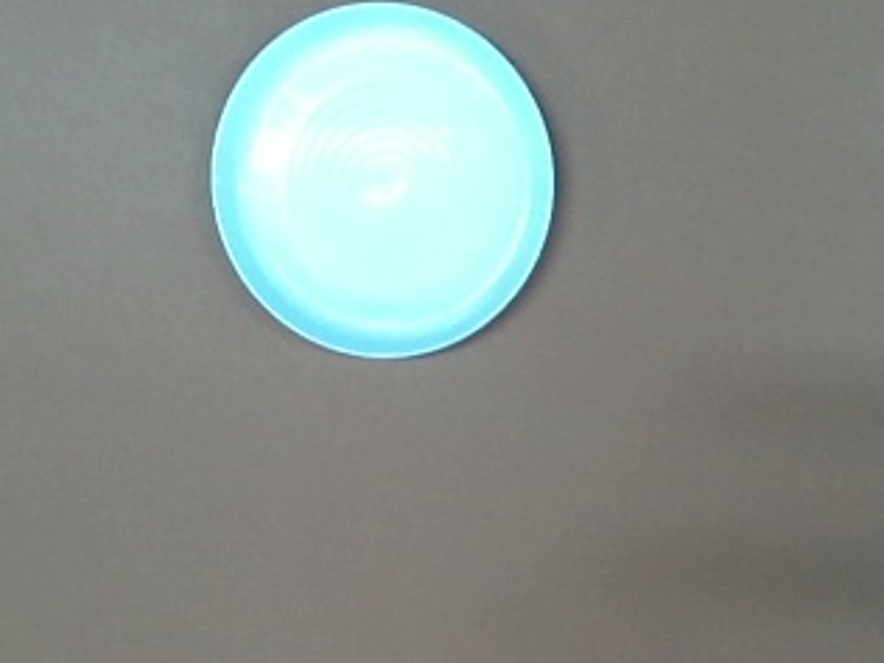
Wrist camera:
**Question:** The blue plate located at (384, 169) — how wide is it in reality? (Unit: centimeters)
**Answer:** 18.3

